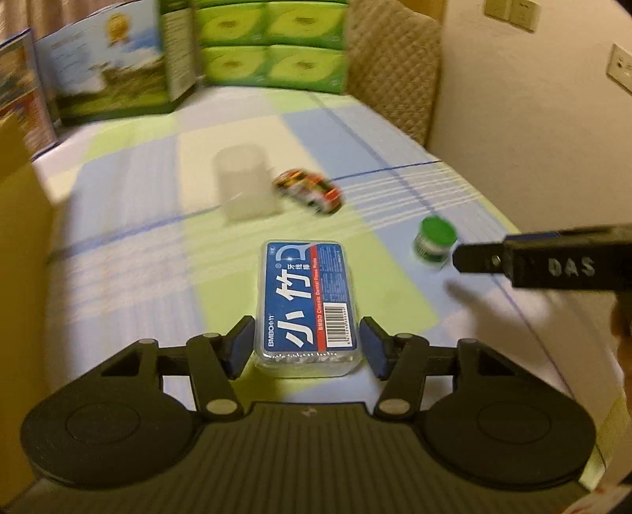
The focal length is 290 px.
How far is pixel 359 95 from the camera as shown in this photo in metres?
0.654

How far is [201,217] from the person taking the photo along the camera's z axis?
248 mm

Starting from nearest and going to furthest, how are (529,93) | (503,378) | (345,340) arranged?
1. (503,378)
2. (345,340)
3. (529,93)

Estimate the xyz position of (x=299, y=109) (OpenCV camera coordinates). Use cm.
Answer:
(-1.5, -21.2, 41.0)

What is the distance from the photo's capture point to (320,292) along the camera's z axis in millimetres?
154

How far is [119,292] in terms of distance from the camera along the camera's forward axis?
0.190 m

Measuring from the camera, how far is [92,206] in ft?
0.821

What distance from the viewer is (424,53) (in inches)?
24.61

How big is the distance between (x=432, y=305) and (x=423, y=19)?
76.7cm

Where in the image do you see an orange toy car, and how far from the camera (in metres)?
(310, 192), 0.253 metres

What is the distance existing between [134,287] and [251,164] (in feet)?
0.554

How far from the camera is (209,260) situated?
21.7 cm

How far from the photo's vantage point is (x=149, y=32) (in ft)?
0.936

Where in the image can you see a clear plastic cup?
(245, 185)

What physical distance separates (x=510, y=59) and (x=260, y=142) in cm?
70.5

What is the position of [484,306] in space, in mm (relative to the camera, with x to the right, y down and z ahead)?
(138, 44, 200)

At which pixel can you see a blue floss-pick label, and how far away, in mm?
(306,304), 149 mm

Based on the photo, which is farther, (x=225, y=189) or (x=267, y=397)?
(x=225, y=189)

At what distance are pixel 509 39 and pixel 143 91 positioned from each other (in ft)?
2.749

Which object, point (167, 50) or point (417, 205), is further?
point (167, 50)

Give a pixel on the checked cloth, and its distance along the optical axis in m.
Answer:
(355,131), 0.373 m
